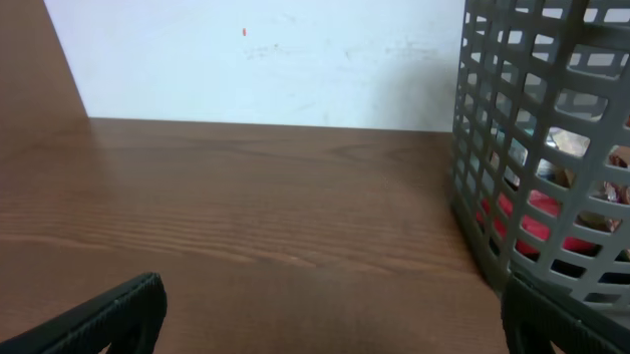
**Question:** For the surface at (x=518, y=337) and the white wall at (x=257, y=56), which is farther from the camera?
**Answer:** The white wall at (x=257, y=56)

**Question:** Between the surface at (x=551, y=100) and the surface at (x=307, y=78), which is at greater depth?
**Answer:** The surface at (x=307, y=78)

**Question:** how far away is the surface at (x=64, y=294) from the camera in this shot
**Answer:** 29.5 cm

**Question:** Say how much deeper the surface at (x=129, y=51) sits than the surface at (x=1, y=174).
**Answer:** 11.8 cm

**Question:** Can you tell how far the surface at (x=308, y=31) is from the camera?
**Answer:** 54.3 cm

**Question:** Calculate the distance from the surface at (x=551, y=100) to the white wall at (x=257, y=56).
**Answer:** 48.5 cm

